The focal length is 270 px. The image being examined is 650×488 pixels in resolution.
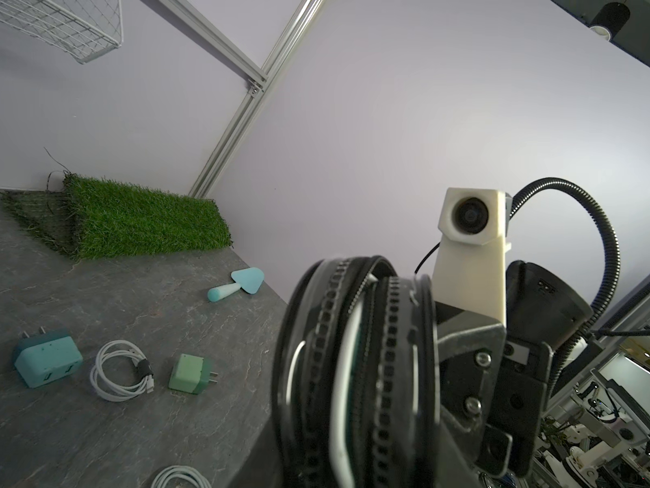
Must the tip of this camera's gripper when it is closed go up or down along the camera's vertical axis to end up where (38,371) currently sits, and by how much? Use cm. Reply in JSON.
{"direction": "down", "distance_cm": 7.4}

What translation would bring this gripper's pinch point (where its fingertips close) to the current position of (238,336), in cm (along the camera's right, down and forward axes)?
(-17.4, 12.0, 45.7)

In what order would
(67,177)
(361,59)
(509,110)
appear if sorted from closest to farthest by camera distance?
(67,177) → (509,110) → (361,59)

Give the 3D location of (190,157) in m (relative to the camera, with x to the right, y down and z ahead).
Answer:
(-0.359, -0.219, 0.767)

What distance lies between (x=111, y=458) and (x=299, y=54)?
2.769ft

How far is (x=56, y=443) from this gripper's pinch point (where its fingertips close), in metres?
0.362

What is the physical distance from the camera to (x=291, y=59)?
30.08 inches

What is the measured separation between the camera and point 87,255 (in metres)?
0.469

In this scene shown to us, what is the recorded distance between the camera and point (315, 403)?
65 millimetres

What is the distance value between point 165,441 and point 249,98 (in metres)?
0.736

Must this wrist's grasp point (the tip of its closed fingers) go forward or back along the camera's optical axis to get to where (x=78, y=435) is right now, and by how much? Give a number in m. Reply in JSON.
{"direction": "forward", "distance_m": 0.212}

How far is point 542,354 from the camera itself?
117mm

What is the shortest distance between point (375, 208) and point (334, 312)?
676mm

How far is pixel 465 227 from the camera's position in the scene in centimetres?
13.9

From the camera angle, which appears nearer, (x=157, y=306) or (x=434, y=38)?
(x=157, y=306)

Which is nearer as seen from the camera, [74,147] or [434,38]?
[74,147]

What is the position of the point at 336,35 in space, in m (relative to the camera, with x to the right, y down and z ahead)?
(0.031, -0.519, 0.725)

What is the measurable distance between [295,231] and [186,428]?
1.649 ft

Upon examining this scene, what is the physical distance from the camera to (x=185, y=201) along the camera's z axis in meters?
0.720

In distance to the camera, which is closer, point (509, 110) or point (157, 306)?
point (157, 306)

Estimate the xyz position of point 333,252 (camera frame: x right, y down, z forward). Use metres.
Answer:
(0.026, 0.022, 0.766)

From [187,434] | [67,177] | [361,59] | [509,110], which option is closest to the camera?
[187,434]

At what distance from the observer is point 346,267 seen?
80mm

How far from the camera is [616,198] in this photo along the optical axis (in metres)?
0.568

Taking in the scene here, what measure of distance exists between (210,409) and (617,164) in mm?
919

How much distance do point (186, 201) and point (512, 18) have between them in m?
0.888

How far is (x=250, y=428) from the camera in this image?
423mm
